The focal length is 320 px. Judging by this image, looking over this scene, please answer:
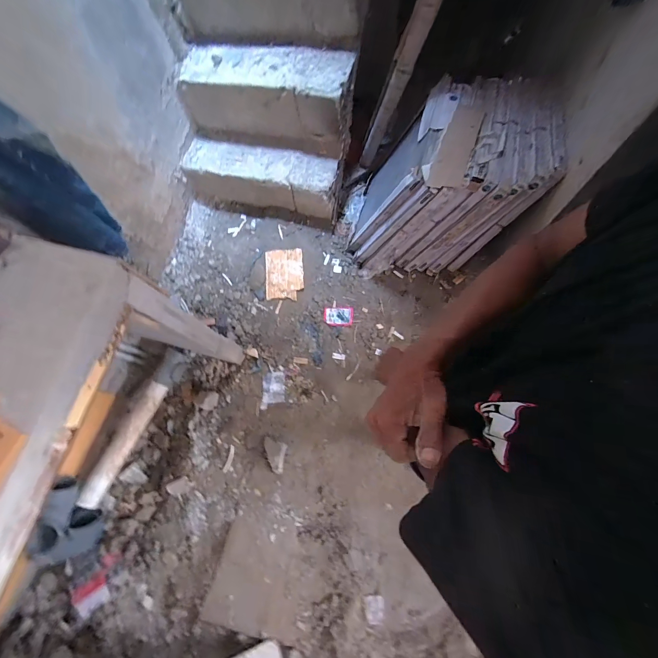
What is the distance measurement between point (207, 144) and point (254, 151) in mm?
259

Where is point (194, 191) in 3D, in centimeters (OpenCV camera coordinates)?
(-75.6, -77.7, 178.2)

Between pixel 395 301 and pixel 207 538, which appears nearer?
pixel 207 538

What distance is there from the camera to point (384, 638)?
1156 mm

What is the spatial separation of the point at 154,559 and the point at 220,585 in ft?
0.968

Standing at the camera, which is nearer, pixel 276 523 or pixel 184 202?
pixel 276 523

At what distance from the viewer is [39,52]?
1.079m

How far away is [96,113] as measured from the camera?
1283mm

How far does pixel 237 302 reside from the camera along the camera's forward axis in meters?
1.609

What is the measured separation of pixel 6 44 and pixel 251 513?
1839 mm

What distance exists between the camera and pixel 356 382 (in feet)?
4.831

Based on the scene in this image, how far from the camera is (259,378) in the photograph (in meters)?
1.517

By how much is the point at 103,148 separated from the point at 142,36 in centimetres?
47.0

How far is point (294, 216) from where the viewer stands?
1.729 metres

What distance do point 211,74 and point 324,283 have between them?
3.507ft

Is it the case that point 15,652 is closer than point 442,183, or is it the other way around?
point 442,183

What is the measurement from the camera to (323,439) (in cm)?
140.3

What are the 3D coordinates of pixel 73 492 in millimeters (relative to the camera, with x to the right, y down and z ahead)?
(-1055, 674, 1306)

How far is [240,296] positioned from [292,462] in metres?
0.834

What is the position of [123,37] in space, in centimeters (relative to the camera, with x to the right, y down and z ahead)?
(-80.0, -113.3, 123.1)

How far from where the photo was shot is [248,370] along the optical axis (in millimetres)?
1531
